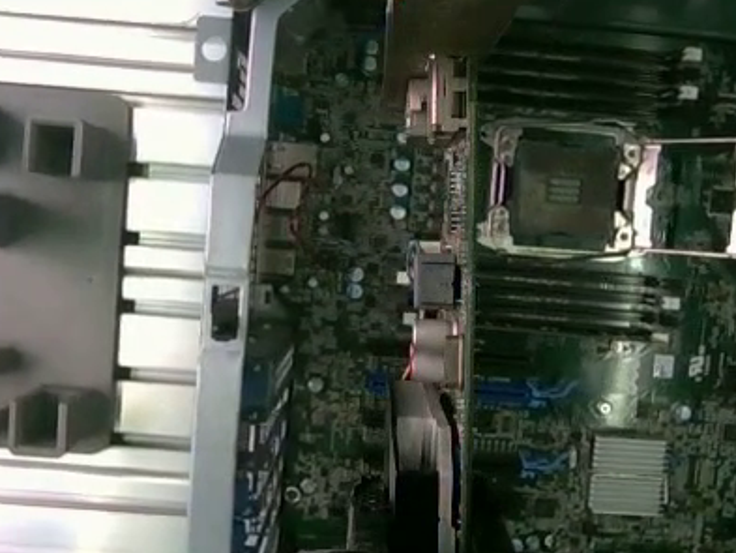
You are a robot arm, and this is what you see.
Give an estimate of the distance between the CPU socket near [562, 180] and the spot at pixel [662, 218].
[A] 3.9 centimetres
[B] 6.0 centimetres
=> [B] 6.0 centimetres
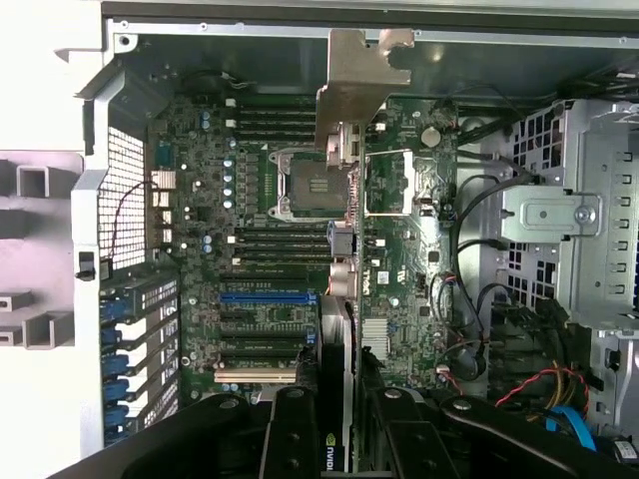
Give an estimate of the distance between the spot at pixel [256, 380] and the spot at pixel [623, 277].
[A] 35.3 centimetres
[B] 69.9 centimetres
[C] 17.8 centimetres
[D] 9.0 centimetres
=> [A] 35.3 centimetres
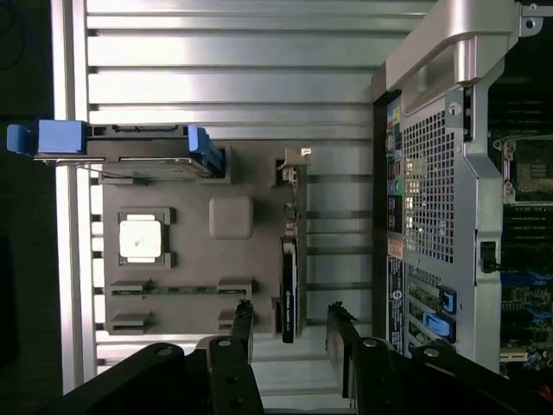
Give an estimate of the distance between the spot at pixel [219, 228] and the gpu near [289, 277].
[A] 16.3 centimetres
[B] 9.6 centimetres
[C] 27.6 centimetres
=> [B] 9.6 centimetres
